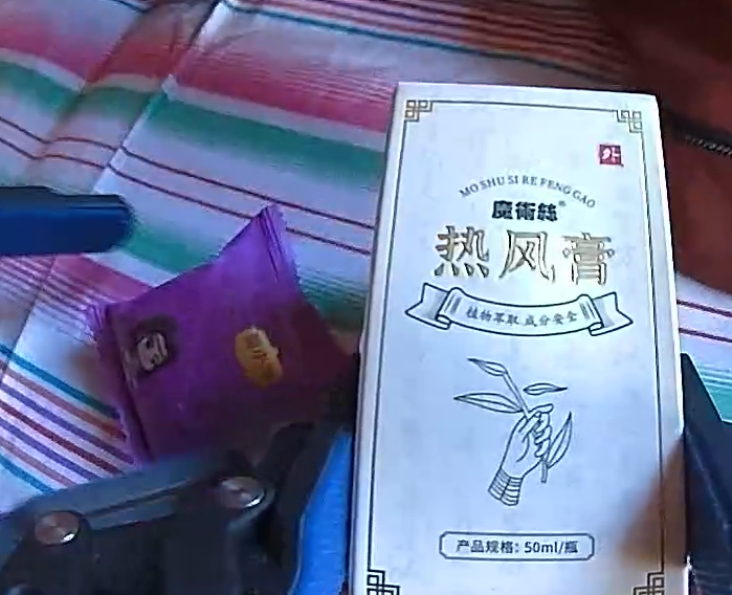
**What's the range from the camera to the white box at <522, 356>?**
0.101 m

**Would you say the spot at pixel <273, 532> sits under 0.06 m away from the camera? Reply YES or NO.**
NO

